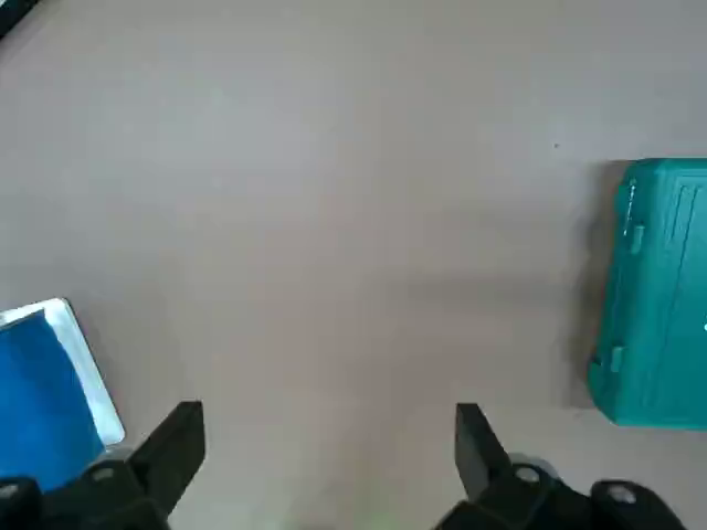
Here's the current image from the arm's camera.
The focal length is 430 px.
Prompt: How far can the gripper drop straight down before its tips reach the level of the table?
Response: Roughly 0.439 metres

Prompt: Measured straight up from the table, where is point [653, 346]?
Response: Roughly 0.075 metres

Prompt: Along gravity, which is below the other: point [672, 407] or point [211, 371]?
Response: Point [211, 371]

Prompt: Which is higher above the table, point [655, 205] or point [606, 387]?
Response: Point [655, 205]

